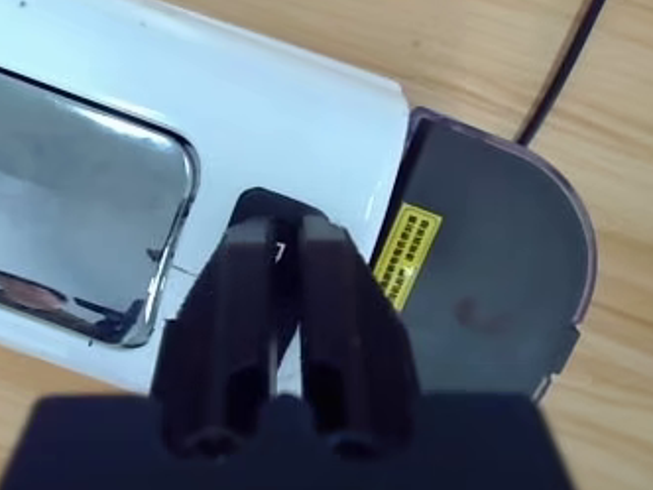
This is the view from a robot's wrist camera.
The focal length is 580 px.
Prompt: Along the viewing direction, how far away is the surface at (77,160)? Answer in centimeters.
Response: 11.9 cm.

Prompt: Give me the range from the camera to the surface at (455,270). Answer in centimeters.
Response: 17.4 cm.

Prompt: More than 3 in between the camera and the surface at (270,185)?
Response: Yep.

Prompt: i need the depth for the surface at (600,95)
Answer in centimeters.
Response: 32.6 cm.

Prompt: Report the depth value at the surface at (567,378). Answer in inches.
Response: 14.1 in.

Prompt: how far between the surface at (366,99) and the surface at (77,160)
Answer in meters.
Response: 0.065 m.

